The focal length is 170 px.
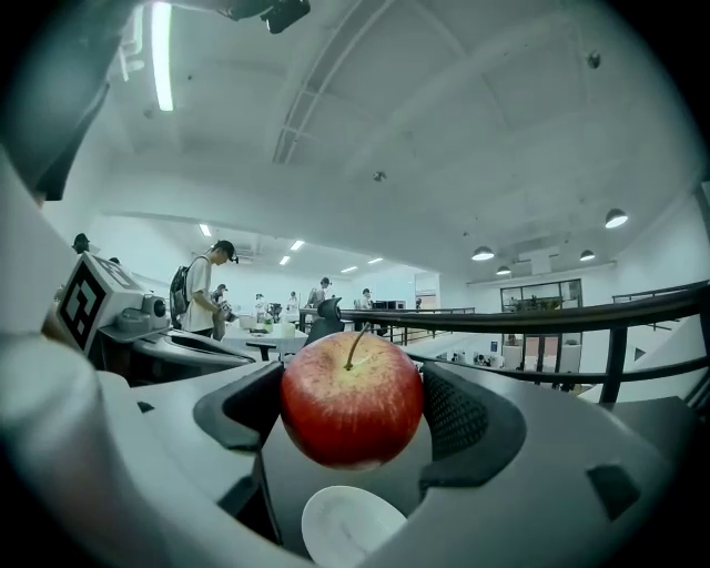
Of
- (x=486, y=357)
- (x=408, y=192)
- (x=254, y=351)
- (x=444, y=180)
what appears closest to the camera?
(x=254, y=351)

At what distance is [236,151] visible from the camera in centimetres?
193.1

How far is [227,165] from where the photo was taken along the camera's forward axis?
1.89 metres

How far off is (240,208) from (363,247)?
2.21m

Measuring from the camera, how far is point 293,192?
2.48m

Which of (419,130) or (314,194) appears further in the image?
(314,194)

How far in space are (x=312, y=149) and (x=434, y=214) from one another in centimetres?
297.6

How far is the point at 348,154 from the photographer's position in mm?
2374

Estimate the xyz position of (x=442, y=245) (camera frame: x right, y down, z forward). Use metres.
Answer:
(2.556, -1.042, 4.536)

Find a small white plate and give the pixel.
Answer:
(350,526)

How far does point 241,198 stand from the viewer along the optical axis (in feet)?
6.72

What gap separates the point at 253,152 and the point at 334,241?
2.04 m

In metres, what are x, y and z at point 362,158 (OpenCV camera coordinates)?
(0.122, -2.060, 2.430)

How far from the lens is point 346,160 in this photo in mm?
2486

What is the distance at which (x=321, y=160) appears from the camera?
2.49 m

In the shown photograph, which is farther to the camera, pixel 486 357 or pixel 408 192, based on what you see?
pixel 486 357

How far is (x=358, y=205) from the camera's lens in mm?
3154

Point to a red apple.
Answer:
(352, 399)

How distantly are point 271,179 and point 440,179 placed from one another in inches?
117.69
